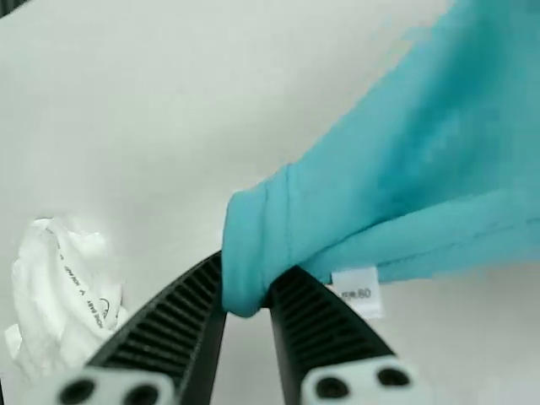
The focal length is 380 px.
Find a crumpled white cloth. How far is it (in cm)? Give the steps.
Position in the image: (59, 288)
Edge pixels: (14, 296), (122, 307)
Span in pixels = sqrt((122 - 14)^2 + (307 - 296)^2) = 109 px
True span ≈ 9.7 cm
Distance from the camera = focal length * true span / span in pixels = 380 * 9.7 / 109 = 33.8 cm
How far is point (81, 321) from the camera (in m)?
0.341
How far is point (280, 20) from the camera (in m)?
0.333
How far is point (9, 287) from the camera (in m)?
0.432
